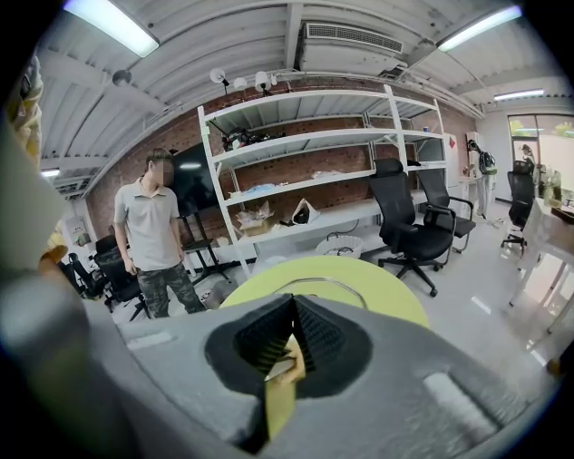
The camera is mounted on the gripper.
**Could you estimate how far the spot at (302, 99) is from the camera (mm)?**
1044

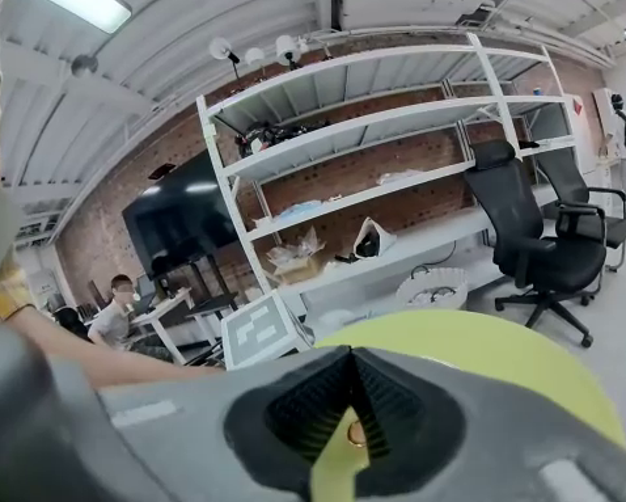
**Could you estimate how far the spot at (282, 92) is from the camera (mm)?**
1175

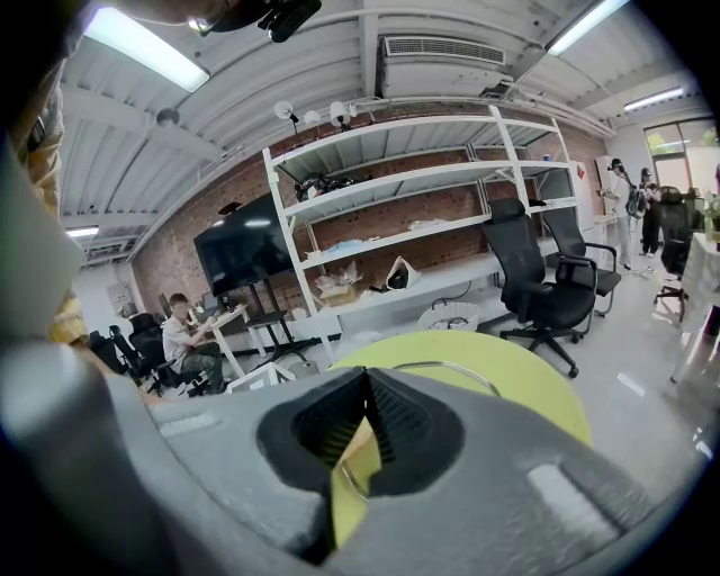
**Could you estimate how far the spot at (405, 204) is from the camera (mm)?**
1767

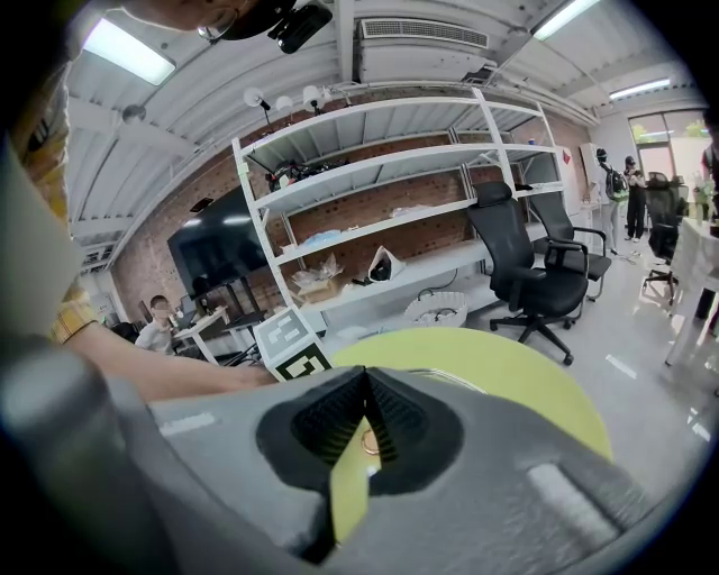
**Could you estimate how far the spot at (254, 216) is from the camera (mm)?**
1038

